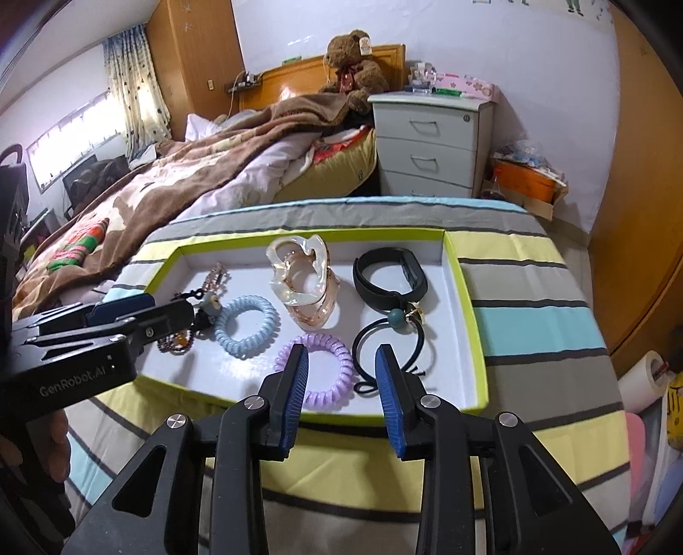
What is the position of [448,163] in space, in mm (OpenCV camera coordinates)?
(375, -427, 785)

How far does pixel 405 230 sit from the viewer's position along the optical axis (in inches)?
8.41

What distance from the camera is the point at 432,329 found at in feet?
0.586

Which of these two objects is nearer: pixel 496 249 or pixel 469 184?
pixel 496 249

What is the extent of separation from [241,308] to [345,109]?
102.1cm

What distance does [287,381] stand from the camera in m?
0.090

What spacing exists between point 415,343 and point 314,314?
2.82 inches

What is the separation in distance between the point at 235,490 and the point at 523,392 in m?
0.171

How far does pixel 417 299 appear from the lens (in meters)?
0.187

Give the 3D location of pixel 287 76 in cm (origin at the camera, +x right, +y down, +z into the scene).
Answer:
(-34.4, -139.7, 130.9)

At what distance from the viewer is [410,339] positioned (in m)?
0.176

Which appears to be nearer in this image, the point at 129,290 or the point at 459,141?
the point at 129,290

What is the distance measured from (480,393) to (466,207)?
24.7 centimetres

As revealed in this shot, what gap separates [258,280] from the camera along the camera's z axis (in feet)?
0.783

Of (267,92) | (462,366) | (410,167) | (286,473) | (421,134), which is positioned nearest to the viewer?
(286,473)

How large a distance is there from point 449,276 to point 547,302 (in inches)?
3.81

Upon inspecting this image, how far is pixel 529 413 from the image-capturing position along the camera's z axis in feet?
0.396

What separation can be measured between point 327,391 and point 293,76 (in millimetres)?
1852

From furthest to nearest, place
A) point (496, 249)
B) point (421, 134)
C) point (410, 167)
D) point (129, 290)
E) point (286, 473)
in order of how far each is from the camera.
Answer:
point (410, 167), point (421, 134), point (129, 290), point (496, 249), point (286, 473)

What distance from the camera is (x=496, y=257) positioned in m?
0.222

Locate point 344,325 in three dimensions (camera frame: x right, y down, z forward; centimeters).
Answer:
(0.3, 2.8, 19.1)

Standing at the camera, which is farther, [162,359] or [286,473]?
[162,359]

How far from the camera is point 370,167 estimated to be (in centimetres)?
94.9
